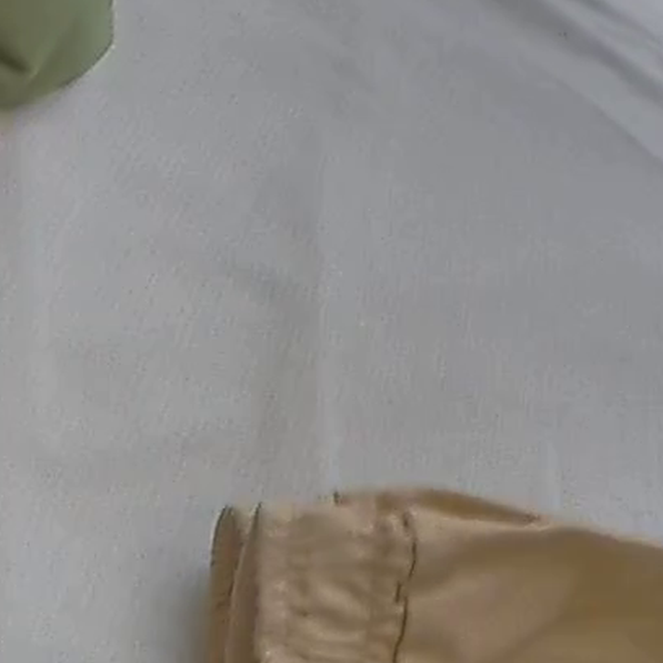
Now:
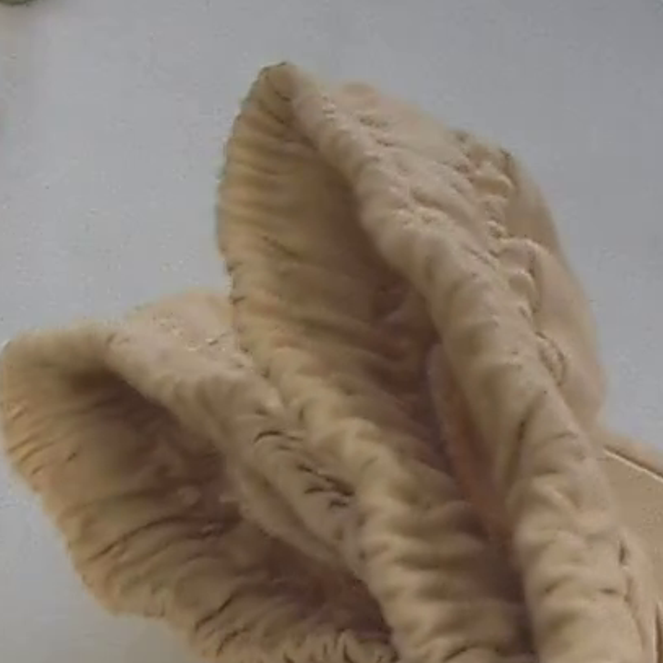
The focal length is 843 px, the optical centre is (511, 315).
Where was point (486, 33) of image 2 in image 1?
[445, 147]
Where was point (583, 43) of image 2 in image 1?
[535, 156]
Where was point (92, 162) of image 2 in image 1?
[77, 275]
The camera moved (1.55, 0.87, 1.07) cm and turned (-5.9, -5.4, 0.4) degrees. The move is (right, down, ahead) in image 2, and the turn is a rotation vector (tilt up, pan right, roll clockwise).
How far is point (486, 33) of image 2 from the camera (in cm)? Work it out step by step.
Same point in image 1: (445, 147)
Lens distortion: too large to triangulate
Depth by eye ≈ 35.4 cm
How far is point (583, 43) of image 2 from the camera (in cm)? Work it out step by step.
Same point in image 1: (535, 156)
Lens distortion: too large to triangulate
Depth by eye ≈ 40.1 cm
